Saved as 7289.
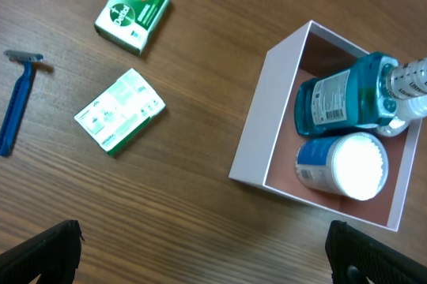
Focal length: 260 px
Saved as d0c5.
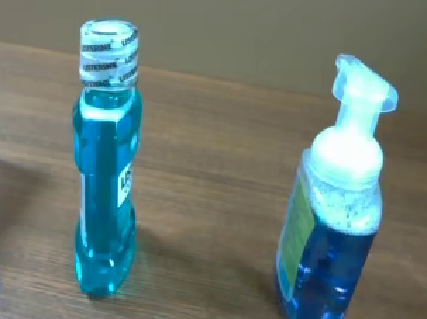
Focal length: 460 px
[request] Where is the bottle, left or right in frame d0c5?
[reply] Left.
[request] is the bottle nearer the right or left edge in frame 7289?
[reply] Right.
